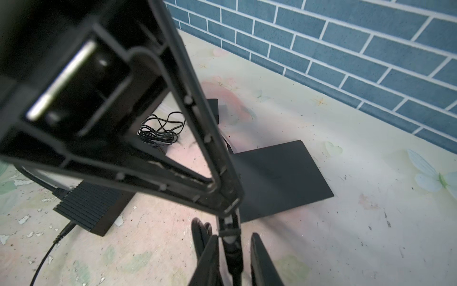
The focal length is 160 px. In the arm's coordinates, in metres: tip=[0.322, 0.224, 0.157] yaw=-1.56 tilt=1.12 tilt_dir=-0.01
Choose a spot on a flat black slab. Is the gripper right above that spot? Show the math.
Flat black slab: at (279, 178)
Spot straight below the gripper: (226, 264)
Error right in the picture ≈ 0.089 m
Error up in the picture ≈ 0.114 m
Picture right, in the arm's axes = (cos(yaw), sin(yaw)) = (cos(-1.56), sin(-1.56)) = (0.011, -1.000)
Picture up, in the arm's axes = (-sin(yaw), cos(yaw)) = (1.000, 0.011)
Move = error right · picture right + error up · picture up = 0.089 · (0.011, -1.000) + 0.114 · (1.000, 0.011) = (0.115, -0.088) m
New position = tip + move = (0.322, 0.224) + (0.115, -0.088) = (0.437, 0.136) m
Distance to move = √(0.115² + (-0.088)²) = 0.145 m
Lined up (within 0.02 m)? 0.145 ≥ 0.02, so no
